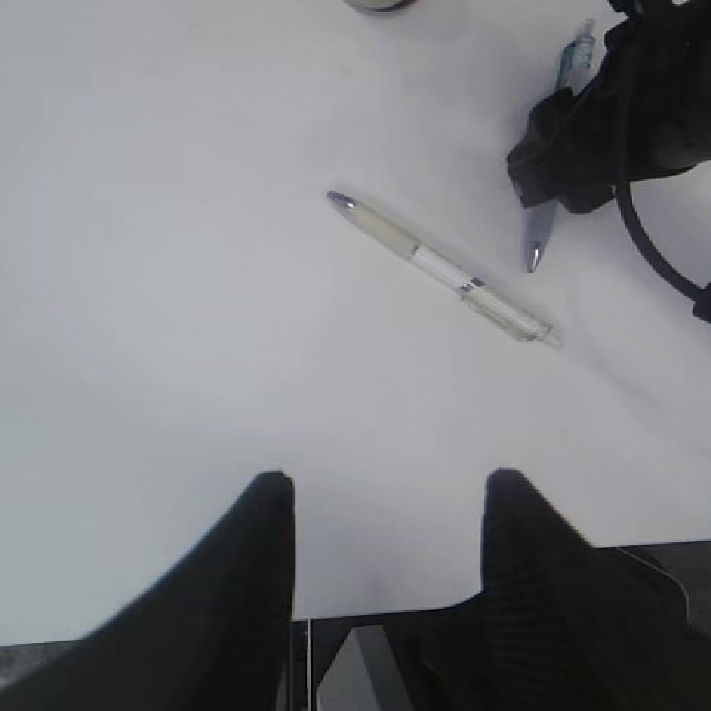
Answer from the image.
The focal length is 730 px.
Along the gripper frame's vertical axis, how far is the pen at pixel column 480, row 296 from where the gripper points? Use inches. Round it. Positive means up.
-2
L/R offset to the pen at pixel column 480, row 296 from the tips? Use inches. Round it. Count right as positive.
2
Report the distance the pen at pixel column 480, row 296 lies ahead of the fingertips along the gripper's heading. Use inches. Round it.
10
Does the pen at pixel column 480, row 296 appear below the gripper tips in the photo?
no
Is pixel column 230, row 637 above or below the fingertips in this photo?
below
